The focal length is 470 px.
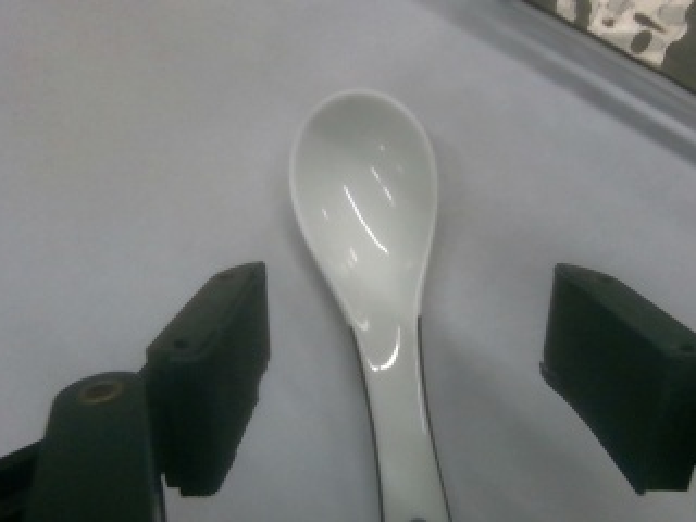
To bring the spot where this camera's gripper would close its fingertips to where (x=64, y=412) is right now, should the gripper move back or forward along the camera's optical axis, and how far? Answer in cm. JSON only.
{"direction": "back", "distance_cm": 5.1}

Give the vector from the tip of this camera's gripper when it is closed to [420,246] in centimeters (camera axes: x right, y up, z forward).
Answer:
(0.8, 1.1, 2.6)

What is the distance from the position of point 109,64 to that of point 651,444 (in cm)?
19.4

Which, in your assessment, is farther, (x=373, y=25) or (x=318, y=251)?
(x=373, y=25)

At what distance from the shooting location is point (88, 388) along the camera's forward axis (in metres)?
0.065

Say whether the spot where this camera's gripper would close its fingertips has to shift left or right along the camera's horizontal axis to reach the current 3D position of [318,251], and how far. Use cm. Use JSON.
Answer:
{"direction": "left", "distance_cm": 2.1}

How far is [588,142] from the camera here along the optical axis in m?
0.154

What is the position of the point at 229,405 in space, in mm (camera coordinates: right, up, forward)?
(-19, -23, 76)

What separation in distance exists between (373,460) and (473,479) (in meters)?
0.027

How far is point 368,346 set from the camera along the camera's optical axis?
134 mm

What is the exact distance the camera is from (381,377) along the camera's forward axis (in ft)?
0.431

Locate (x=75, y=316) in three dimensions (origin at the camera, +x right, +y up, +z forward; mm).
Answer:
(-80, -16, 142)

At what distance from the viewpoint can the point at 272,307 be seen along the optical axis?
0.140 metres

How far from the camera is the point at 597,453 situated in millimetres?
122

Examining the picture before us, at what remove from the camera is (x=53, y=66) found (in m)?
0.174

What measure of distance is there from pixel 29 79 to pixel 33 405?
115mm

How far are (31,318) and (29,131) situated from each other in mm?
67

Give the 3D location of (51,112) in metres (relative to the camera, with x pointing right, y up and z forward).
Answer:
(-0.103, 0.052, 0.167)

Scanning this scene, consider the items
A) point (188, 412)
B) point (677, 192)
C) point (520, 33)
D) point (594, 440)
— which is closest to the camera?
point (188, 412)

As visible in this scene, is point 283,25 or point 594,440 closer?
point 594,440

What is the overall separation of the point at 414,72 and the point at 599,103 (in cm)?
6.4

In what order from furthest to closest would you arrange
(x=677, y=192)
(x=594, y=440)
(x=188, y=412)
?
1. (x=677, y=192)
2. (x=594, y=440)
3. (x=188, y=412)

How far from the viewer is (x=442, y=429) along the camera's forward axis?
0.127 metres

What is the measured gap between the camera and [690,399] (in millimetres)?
64

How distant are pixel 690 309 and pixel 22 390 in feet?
0.634

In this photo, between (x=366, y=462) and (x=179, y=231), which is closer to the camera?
(x=366, y=462)

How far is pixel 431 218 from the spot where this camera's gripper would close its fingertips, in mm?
34
